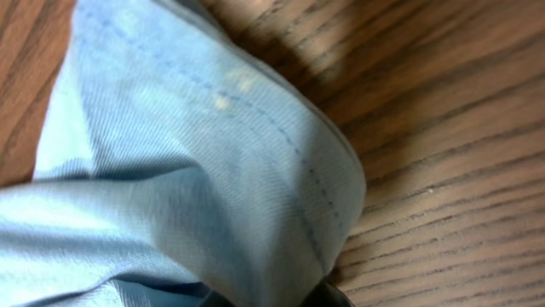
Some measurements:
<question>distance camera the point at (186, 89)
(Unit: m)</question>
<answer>0.075 m</answer>
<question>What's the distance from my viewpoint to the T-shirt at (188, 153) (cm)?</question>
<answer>8.2 cm</answer>
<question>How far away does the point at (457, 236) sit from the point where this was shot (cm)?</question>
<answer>8.1 cm</answer>
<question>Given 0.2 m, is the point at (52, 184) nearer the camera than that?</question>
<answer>yes</answer>
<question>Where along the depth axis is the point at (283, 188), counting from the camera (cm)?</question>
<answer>7.6 cm</answer>
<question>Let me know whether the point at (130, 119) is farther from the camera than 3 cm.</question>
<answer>yes</answer>
